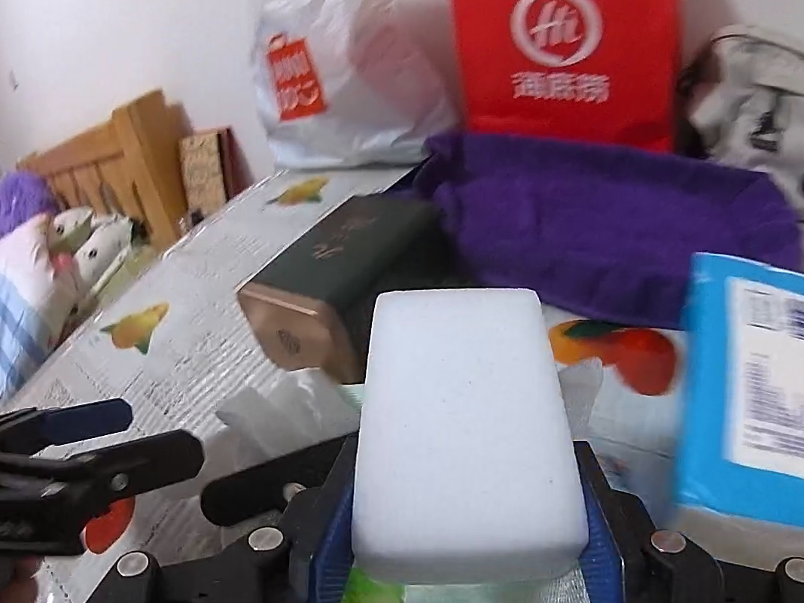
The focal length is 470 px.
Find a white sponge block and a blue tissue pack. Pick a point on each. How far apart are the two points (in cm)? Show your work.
White sponge block: at (467, 488), depth ≈ 9.8 cm
Blue tissue pack: at (773, 444), depth ≈ 14.4 cm
Difference across the image ≈ 11.6 cm
Depth difference = 14.4 - 9.8 = 4.6 cm
Distance = √(difference across the image² + depth difference²) = √(11.6² + 4.6²) = 12.5 cm
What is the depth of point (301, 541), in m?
0.07
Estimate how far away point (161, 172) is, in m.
0.79
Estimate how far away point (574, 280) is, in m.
0.28
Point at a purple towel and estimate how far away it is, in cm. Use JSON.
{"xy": [601, 229], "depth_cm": 36.0}
